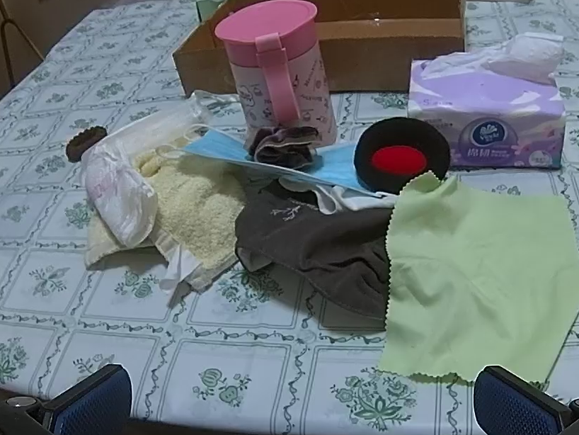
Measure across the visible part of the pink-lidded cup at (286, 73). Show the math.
True span ≈ 8.1 cm
Endpoints: (235, 82), (323, 68)
Apparent span = √((323 - 235)² + (82 - 68)²) = 89 px
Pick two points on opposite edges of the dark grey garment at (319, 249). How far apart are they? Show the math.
True span ≈ 11.8 cm
Endpoints: (236, 231), (388, 265)
Apparent span = √((388 - 236)² + (265 - 231)²) = 156 px
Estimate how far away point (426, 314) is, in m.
0.342
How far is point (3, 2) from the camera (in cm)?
155.5
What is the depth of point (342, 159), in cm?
46.2
